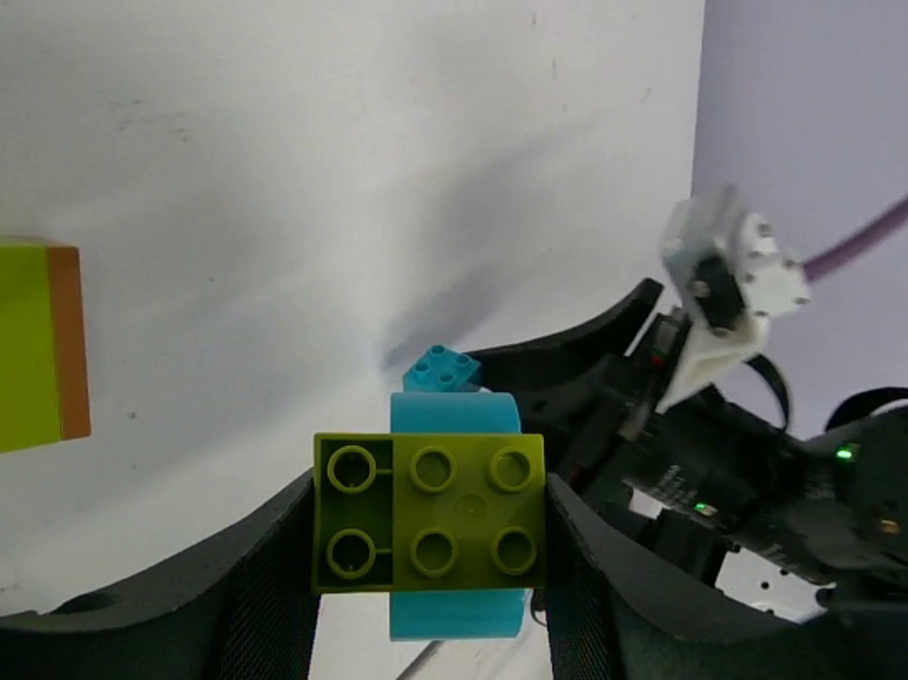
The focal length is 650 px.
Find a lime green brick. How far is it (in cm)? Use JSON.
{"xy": [9, 266], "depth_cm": 18.9}
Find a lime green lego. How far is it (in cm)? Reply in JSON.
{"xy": [419, 511], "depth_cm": 13.2}
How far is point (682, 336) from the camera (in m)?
0.272
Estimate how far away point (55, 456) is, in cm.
24.3
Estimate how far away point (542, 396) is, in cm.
28.6
